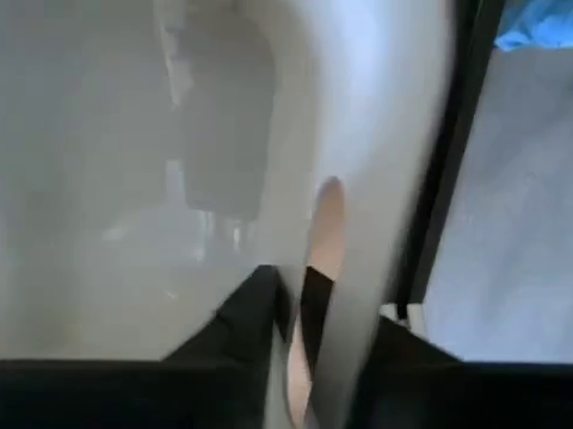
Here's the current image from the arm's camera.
**Would you say the point at (14, 81) lies more than 0.08 m from where the camera is?
A: No
B: Yes**
B

**Checking: how far is the point at (86, 259) from my camera right now?
A: 0.456 m
B: 0.145 m
C: 0.257 m**
B

**From the camera, how far is the point at (142, 278)?
A: 0.152 m
B: 0.223 m**
A

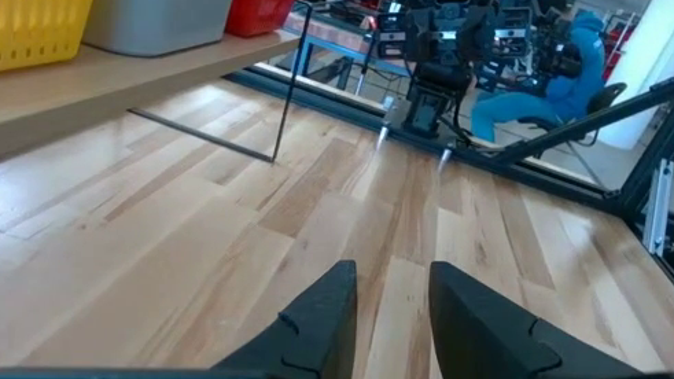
**Would you say the point at (58, 150) lies more than 0.8 m from where the camera is?
A: Yes
B: No**
B

**Checking: how far is the point at (98, 236) from my camera right now?
A: 0.674 m
B: 0.478 m
C: 0.340 m
D: 0.241 m**
C

**From the camera, how far is the point at (632, 32)?
A: 1.938 m
B: 5.431 m
C: 3.244 m
D: 9.091 m**
C

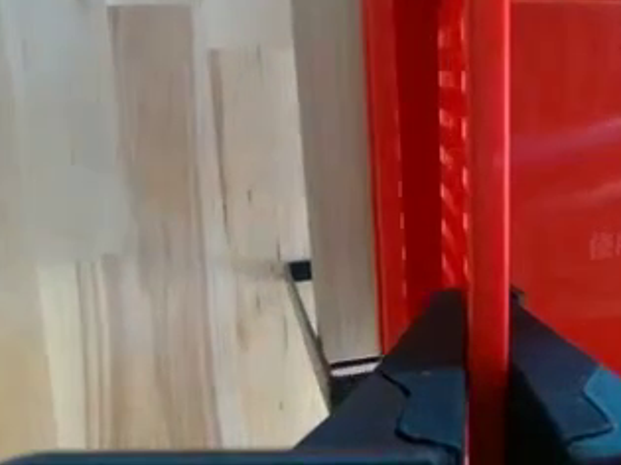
**Would you say the point at (46, 20) lies more than 0.7 m from where the camera is?
A: Yes
B: No**
B

**Checking: how far is the point at (489, 75) from my camera right now?
A: 0.075 m
B: 0.048 m**
A

**From the camera, how far is the point at (292, 438)?
A: 0.038 m
B: 0.169 m
C: 0.080 m
D: 0.358 m**
D

